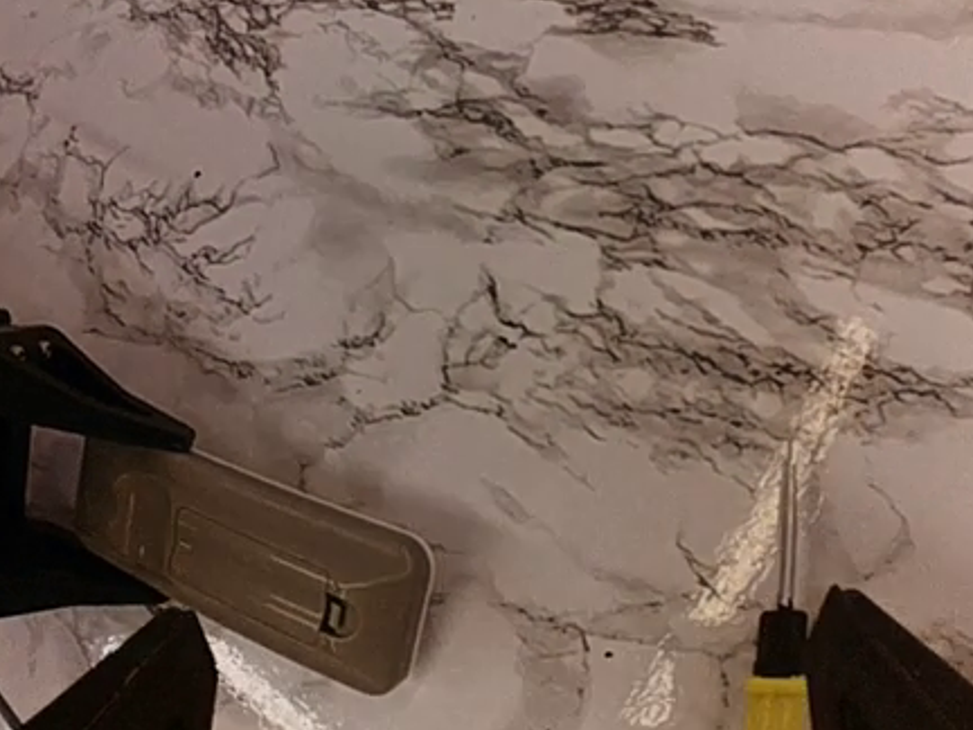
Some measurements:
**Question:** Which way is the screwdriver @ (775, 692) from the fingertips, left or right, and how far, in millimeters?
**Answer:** Around 71 millimeters to the right.

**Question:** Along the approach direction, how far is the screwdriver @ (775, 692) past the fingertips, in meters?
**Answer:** Looks like 0.043 meters.

